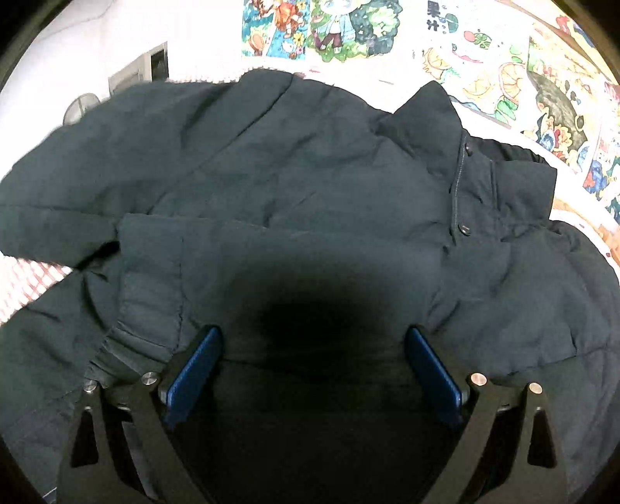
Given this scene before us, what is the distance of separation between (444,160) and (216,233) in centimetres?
21.5

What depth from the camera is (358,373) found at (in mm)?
102

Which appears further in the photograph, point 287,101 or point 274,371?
point 287,101

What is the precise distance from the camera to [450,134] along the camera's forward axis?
7.53 inches

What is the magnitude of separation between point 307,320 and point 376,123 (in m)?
0.178

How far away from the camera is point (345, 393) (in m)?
0.096

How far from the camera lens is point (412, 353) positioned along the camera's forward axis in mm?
100

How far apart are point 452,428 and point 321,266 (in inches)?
3.55

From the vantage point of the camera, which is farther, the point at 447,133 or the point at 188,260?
the point at 447,133

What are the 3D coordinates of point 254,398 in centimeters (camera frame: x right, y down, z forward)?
(-2.5, 6.1, 9.2)

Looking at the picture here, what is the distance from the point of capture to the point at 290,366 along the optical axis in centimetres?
10.5

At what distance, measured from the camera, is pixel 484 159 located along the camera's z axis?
20.6cm

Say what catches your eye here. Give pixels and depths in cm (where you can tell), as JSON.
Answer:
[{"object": "dark jacket", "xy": [310, 186]}, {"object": "snap placket", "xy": [461, 186], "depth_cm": 19.1}]

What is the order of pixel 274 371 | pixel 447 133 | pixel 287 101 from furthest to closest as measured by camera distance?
pixel 447 133
pixel 287 101
pixel 274 371

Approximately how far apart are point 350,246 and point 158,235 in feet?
0.347

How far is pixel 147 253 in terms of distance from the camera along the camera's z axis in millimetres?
114

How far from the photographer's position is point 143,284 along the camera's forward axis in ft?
0.372

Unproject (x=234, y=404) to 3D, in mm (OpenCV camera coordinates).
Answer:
(-34, 63, 88)
